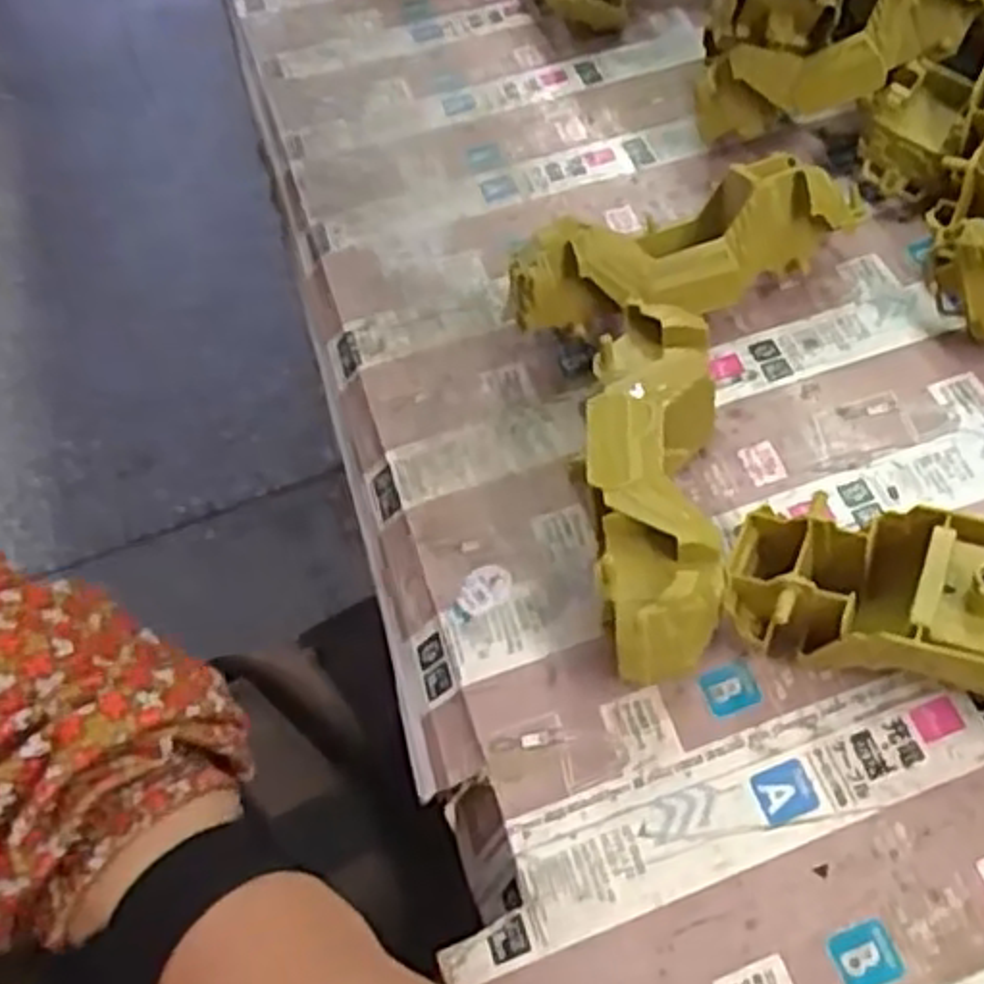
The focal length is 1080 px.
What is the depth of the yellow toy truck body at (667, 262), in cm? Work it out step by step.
Opposite edges: (509, 306), (857, 199)
Real size ≈ 17.4 cm
Size in the image = √((857 - 509)² + (306 - 199)²) = 364 px
Distance = focal length × real size / size in the image = 1080 × 17.4 / 364 = 51.6 cm
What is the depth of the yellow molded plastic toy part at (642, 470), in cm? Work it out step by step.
Opposite edges: (640, 315), (661, 683)
Real size ≈ 14.6 cm
Size in the image = √((661 - 640)² + (683 - 315)²) = 369 px
Distance = focal length × real size / size in the image = 1080 × 14.6 / 369 = 42.7 cm
